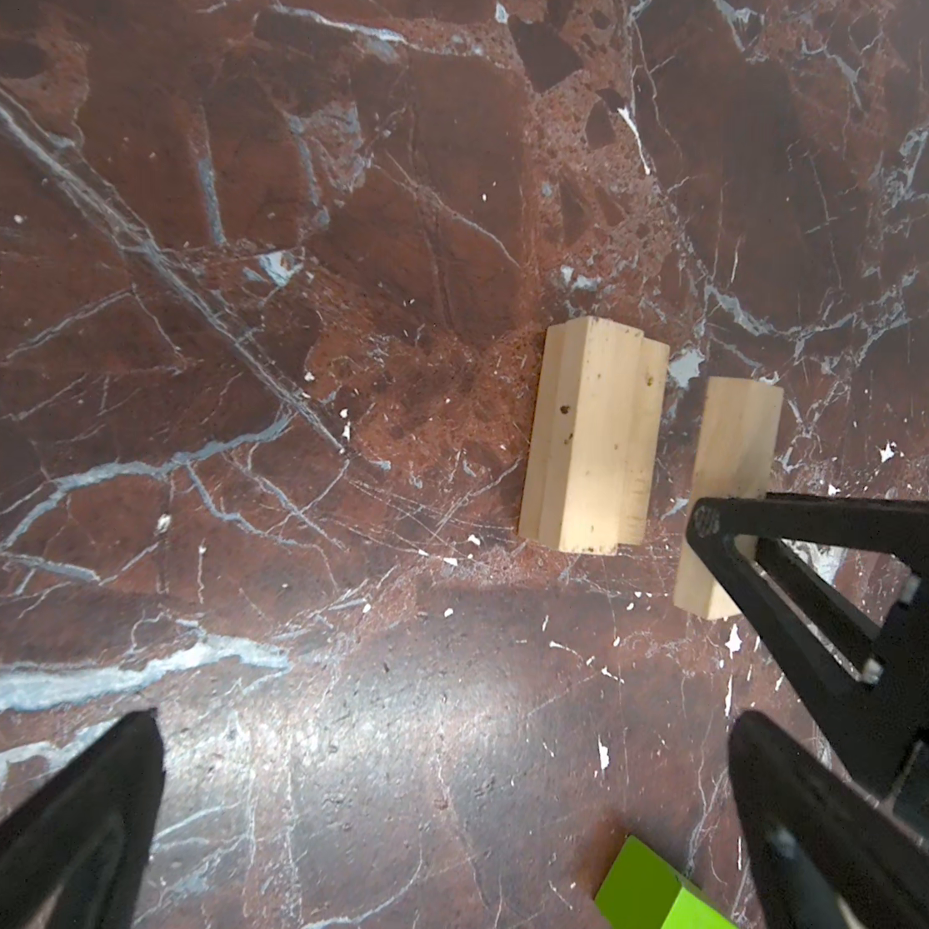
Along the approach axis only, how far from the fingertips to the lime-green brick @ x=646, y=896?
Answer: Estimated 6.0 cm.
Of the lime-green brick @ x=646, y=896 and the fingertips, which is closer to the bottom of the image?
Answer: The lime-green brick @ x=646, y=896 is closer to the bottom edge than the fingertips.
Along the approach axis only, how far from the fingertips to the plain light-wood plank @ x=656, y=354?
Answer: Estimated 13.1 cm.
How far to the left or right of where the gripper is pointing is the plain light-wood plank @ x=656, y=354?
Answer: 7.7 cm right, roughly.
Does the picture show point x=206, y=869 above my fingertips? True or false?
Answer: False.
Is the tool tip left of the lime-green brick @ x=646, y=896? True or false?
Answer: true
